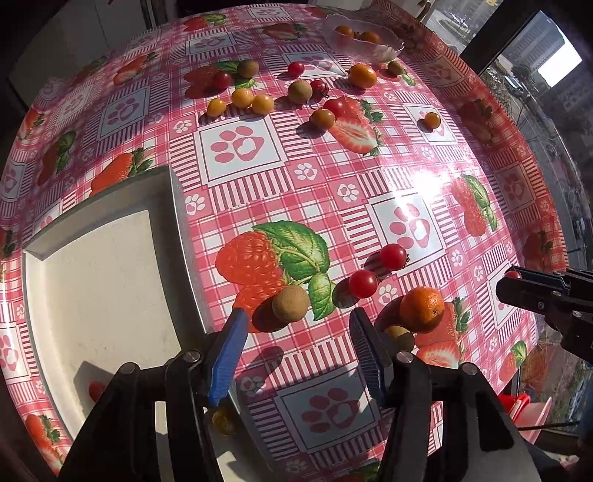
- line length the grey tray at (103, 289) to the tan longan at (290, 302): 16.3 cm
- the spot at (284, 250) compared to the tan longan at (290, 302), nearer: the tan longan at (290, 302)
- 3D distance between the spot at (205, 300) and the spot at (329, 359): 10.4 cm
